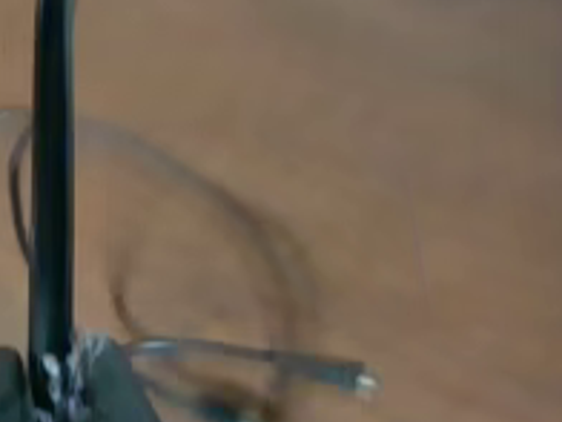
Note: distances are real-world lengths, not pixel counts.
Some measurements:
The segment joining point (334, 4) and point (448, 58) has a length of 6.5 cm.
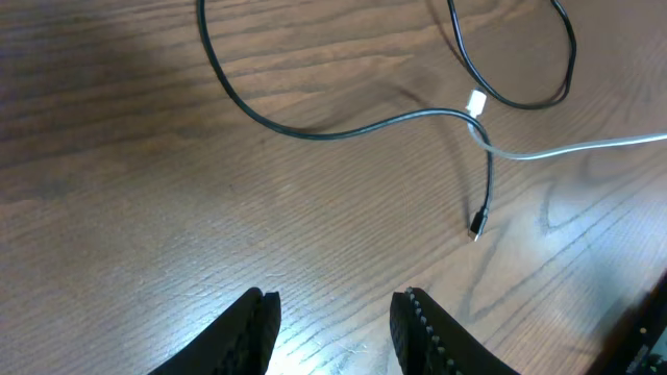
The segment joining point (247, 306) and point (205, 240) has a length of 14.9 cm.
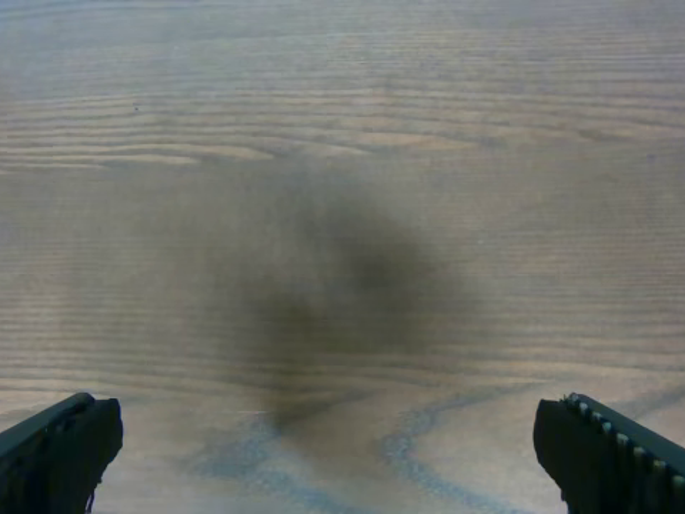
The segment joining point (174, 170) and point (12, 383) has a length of 18.6 cm.
